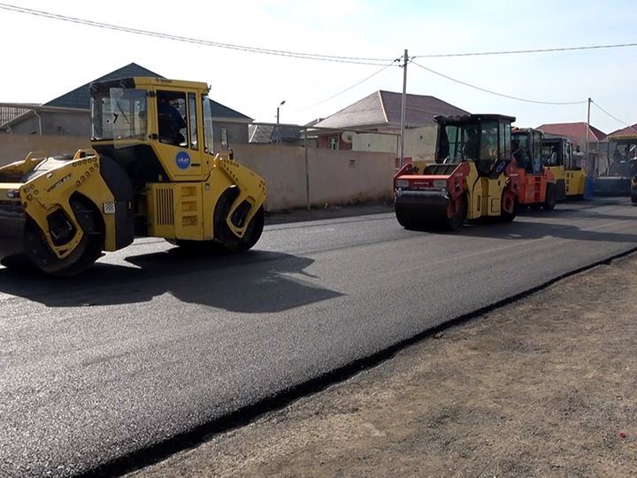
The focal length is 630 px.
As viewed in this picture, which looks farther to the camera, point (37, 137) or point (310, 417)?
point (37, 137)

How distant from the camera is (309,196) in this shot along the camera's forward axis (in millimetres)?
21677

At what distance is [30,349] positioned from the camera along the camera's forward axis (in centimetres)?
526

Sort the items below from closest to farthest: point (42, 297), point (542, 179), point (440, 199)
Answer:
point (42, 297)
point (440, 199)
point (542, 179)

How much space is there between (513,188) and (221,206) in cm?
926

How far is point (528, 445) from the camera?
352cm

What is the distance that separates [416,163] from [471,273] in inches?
272

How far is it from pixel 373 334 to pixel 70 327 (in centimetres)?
279

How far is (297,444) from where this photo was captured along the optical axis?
11.7 ft

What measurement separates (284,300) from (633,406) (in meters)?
3.90

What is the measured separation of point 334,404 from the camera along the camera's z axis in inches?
165

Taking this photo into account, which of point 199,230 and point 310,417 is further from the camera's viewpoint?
point 199,230

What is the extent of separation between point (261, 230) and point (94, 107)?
328cm

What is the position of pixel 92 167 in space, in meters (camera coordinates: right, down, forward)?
(-2.94, -0.93, 8.42)

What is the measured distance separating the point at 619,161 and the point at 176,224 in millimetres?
26755

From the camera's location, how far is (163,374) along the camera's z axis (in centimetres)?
466

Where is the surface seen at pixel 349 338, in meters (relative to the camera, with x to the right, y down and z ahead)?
(0.27, 0.89, 5.62)

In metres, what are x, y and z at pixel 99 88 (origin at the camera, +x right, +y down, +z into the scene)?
(-3.34, -2.31, 9.85)

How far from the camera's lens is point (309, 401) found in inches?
167

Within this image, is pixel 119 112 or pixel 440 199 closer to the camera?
pixel 119 112

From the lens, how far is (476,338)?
571 cm

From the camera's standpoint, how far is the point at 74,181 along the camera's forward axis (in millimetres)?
8195

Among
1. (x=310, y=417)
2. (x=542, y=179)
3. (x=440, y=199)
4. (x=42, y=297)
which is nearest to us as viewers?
(x=310, y=417)
